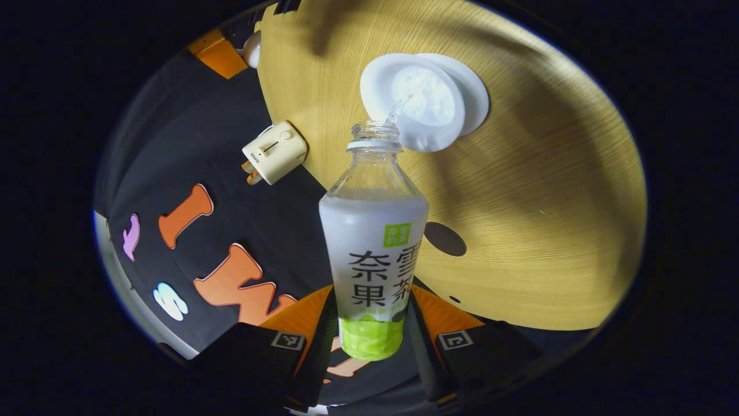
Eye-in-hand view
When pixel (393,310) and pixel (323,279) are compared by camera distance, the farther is pixel (323,279).
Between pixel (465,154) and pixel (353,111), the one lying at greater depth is pixel (353,111).
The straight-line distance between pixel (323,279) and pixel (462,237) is 50.4 centimeters.
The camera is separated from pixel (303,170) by 70.5 centimeters.
